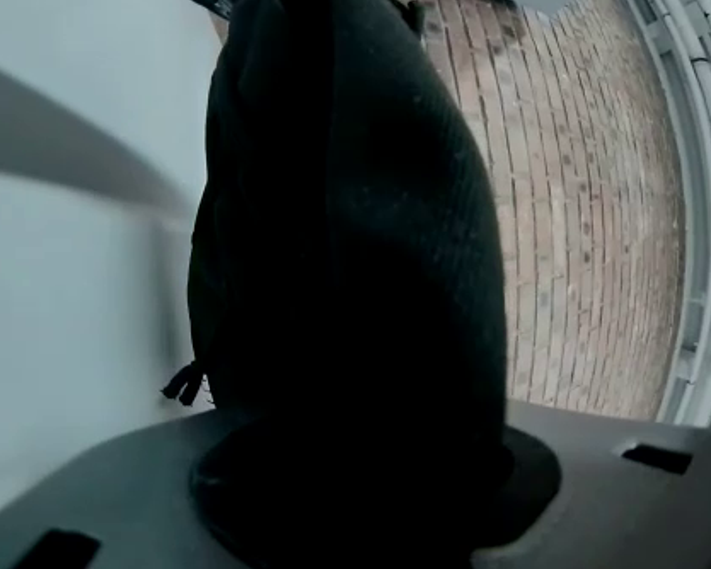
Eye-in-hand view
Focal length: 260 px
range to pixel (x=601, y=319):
59.3 centimetres
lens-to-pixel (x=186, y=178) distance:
21.8 centimetres
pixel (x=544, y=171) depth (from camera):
48.8 centimetres
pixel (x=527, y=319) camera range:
54.1 centimetres
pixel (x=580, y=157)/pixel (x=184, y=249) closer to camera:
pixel (x=184, y=249)
